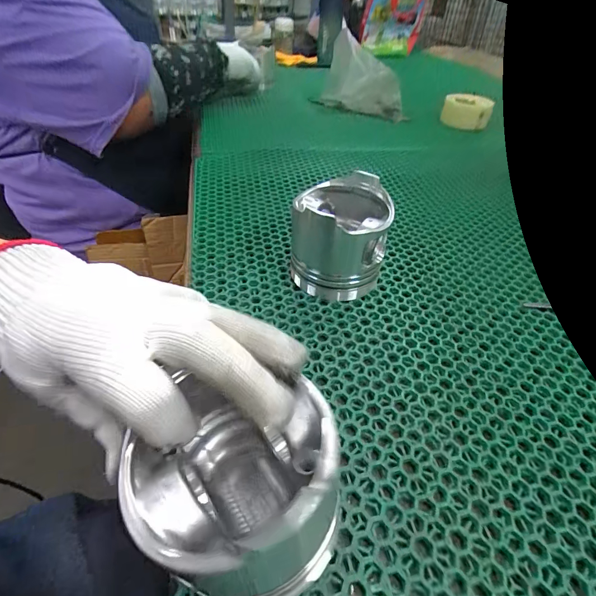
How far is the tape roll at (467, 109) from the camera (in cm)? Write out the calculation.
Edges: (441, 112), (493, 112)
Real size ≈ 11.1 cm
Size in the image = 493 - 441 = 52 px
Focal length ≈ 350 px
Depth = focal length · real size / size in the image = 350 · 11.1 / 52 = 74.7 cm
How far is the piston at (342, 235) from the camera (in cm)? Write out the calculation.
Edges: (349, 174), (348, 301)
Real size ≈ 12.2 cm
Size in the image = √((349 - 348)² + (301 - 174)²) = 127 px
Depth = focal length · real size / size in the image = 350 · 12.2 / 127 = 33.6 cm
